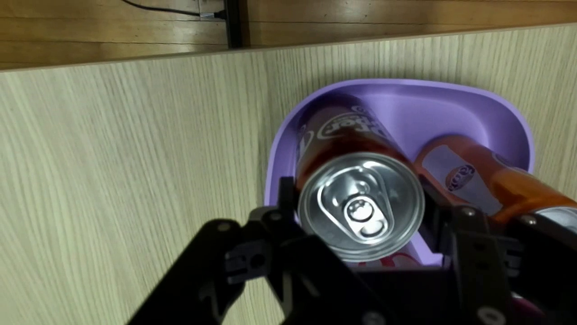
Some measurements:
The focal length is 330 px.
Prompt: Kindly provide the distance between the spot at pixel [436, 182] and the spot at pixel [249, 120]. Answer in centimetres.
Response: About 13.6 centimetres

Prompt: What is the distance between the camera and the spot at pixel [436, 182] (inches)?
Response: About 8.4 inches

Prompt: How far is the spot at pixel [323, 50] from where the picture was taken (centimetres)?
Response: About 22.7 centimetres

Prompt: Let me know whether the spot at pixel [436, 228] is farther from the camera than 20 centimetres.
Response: No

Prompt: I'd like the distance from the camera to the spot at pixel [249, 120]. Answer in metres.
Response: About 0.246 metres

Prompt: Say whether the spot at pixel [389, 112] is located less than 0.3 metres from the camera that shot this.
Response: Yes

